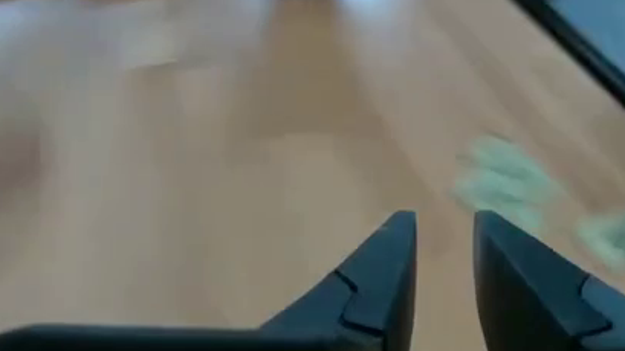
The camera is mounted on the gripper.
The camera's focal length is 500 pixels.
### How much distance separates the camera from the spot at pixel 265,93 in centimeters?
40.4cm

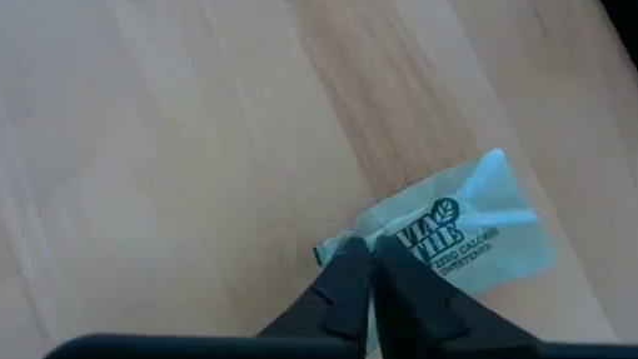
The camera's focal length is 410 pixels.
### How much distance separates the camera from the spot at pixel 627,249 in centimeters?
10.4cm

